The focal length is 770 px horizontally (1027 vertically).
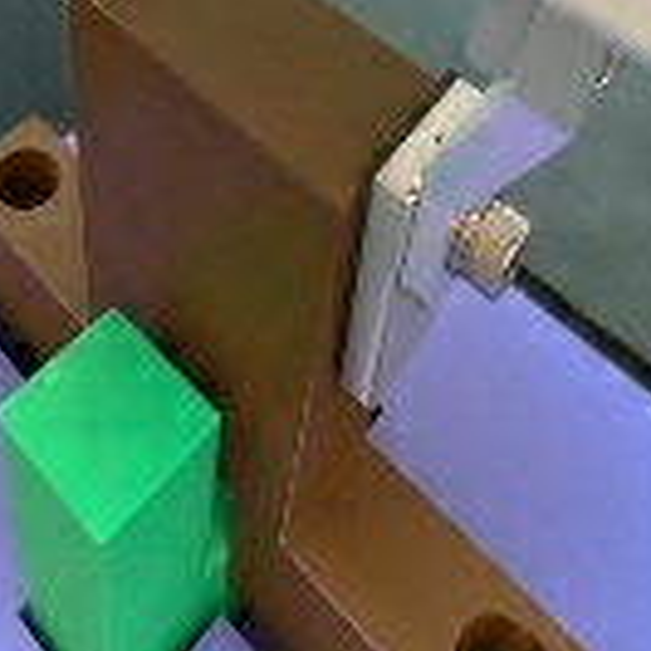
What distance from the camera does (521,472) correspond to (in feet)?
0.71

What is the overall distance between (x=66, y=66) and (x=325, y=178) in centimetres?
26.9

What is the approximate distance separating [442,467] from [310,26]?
11.2 cm

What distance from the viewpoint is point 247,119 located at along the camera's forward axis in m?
0.11

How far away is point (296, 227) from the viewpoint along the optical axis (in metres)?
0.11

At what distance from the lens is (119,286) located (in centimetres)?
15.7

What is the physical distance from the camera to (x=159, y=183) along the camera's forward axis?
13.2 cm

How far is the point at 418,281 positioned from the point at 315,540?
61mm

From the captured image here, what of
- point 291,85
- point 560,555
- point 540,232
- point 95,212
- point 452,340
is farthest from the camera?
point 540,232

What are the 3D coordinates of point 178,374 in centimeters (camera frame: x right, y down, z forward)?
(-2.8, 0.7, 14.3)

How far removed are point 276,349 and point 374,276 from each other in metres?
0.02

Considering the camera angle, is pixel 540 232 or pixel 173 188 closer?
pixel 173 188

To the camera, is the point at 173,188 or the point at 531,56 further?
the point at 173,188

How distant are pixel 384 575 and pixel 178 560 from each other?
0.140 ft

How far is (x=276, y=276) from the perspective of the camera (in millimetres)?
122

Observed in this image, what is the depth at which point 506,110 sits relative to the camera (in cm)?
10.1

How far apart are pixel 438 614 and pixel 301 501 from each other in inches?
1.27

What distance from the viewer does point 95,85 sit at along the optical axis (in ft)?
0.43

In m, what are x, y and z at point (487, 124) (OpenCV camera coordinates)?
(0.020, -0.019, 0.103)

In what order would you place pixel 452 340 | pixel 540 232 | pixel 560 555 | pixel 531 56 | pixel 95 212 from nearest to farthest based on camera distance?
pixel 531 56 < pixel 95 212 < pixel 560 555 < pixel 452 340 < pixel 540 232

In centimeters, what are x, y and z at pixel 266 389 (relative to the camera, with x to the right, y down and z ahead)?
(-1.1, 0.9, 13.7)

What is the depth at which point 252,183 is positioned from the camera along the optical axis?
0.12 meters

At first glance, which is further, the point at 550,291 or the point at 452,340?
the point at 550,291
